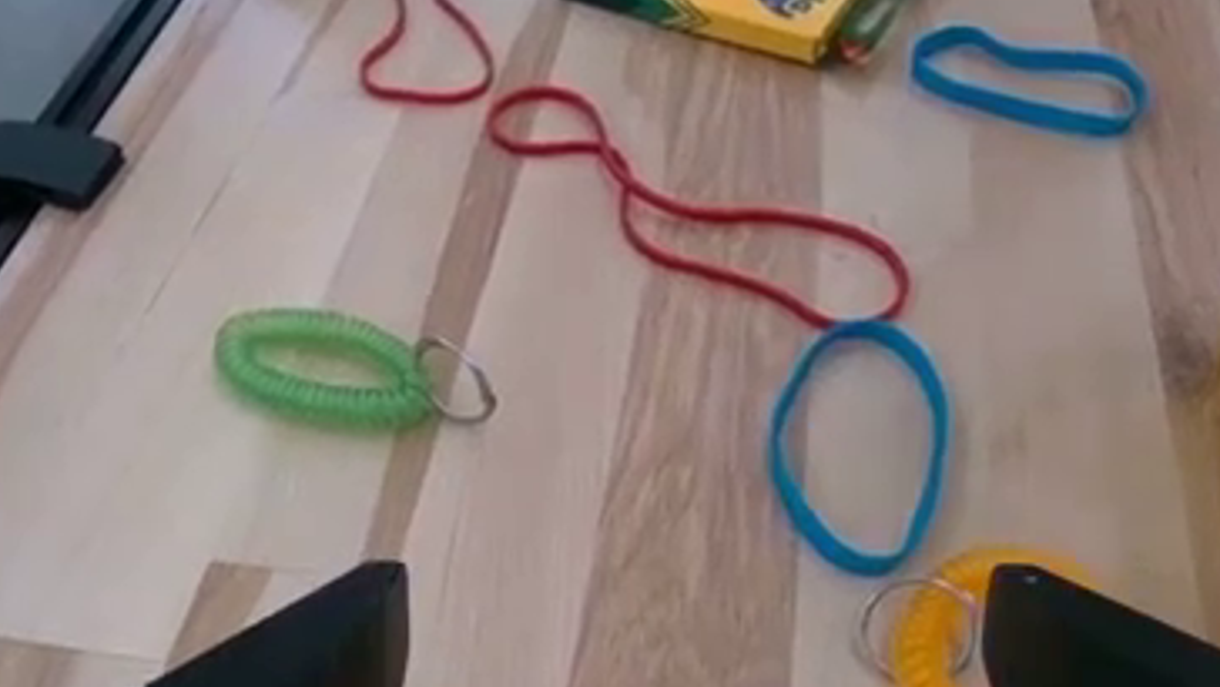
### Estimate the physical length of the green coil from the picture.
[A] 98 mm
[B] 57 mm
B

